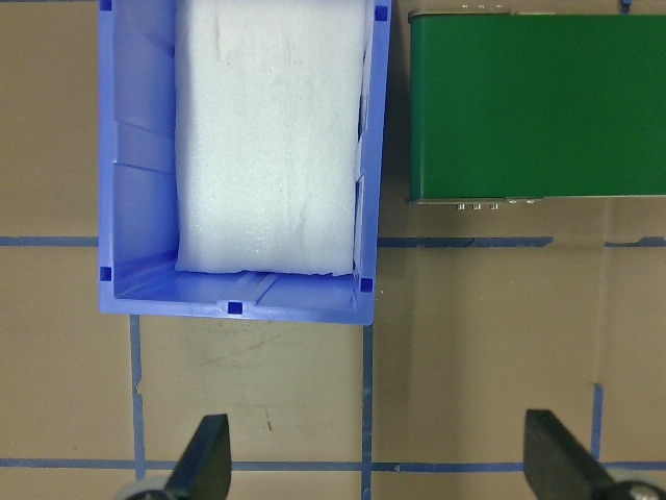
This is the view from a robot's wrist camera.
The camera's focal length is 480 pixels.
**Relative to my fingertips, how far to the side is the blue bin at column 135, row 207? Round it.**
17 centimetres left

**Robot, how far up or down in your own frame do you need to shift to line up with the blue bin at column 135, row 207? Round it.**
7 centimetres up

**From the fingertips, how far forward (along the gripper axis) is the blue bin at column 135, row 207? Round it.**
23 centimetres

